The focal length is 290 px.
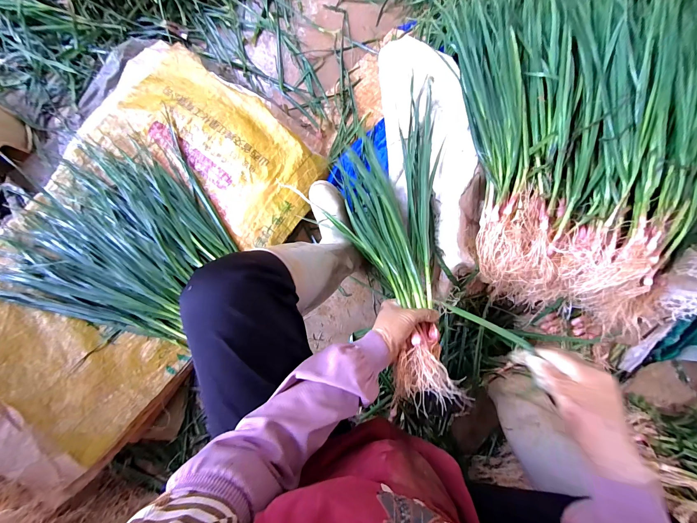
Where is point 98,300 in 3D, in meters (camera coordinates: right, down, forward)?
(-0.574, 0.089, 0.675)

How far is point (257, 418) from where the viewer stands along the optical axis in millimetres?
328

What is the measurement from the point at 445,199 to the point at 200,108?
63.8 cm

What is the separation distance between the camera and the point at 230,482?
25.3 cm

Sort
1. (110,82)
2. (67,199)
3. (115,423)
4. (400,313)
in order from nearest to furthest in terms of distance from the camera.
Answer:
(400,313) → (115,423) → (67,199) → (110,82)

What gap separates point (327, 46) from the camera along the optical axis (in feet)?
2.844

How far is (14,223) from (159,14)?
0.698 meters

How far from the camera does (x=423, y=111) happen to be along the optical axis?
608 millimetres

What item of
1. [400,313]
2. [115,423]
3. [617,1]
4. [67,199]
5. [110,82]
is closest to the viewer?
[400,313]

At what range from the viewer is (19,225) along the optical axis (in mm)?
713

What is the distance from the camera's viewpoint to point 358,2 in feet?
2.954

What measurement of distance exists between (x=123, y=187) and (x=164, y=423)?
0.564m

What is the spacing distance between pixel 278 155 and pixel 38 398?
0.730 meters

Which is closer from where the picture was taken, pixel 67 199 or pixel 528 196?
pixel 528 196

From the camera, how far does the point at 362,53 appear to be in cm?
86.9

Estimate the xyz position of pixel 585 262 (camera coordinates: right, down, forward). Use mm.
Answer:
(393, 1, 489)

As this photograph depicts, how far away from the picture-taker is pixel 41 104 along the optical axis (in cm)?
83.7

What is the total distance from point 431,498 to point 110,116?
3.378 feet

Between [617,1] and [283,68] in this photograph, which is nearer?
[617,1]

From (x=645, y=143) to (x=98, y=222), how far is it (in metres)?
1.096

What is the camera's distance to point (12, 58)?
851 mm

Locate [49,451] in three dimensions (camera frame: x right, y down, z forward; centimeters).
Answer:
(-59.0, 37.5, 58.2)

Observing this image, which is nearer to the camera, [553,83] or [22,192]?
[553,83]
